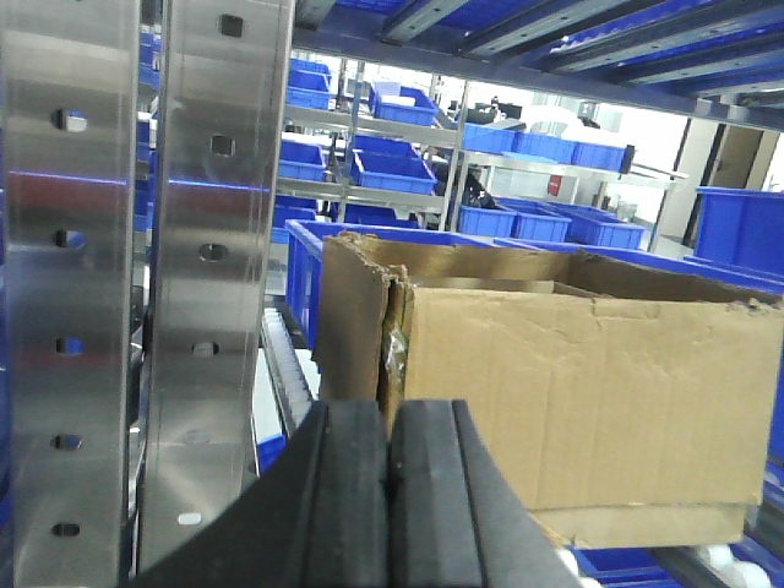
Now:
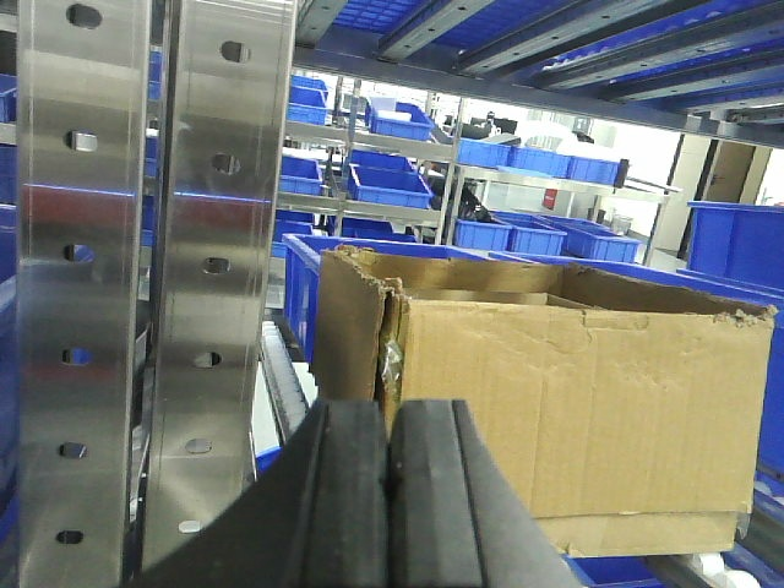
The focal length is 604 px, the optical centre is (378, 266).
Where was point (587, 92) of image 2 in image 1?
[595, 75]
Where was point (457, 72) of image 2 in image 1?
[463, 55]
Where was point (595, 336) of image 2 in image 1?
[605, 325]
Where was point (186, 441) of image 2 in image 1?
[185, 430]
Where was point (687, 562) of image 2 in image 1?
[695, 554]
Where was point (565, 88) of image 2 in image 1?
[573, 71]
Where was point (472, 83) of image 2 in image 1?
[478, 66]
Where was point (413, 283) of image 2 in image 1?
[418, 271]
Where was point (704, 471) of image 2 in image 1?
[714, 462]
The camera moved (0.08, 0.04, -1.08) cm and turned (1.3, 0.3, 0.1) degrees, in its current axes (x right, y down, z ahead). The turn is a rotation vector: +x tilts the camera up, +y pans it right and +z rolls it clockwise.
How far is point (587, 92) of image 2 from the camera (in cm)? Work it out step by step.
Match in image 1: (595, 75)
Lens distortion: small
With the camera's turn undone = (595, 75) rotated by (-1.3, -0.3, -0.1) degrees = (590, 90)
Shift in x = 590 - 587 = 3 px, too small to triangulate
Estimated depth ≈ 100.5 cm
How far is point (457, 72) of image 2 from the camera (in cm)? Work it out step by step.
Match in image 1: (463, 55)
Lens distortion: small
With the camera's turn undone = (463, 55) rotated by (-1.3, -0.3, -0.1) degrees = (459, 70)
Shift in x = 459 - 457 = 2 px, too small to triangulate
Estimated depth ≈ 96.4 cm
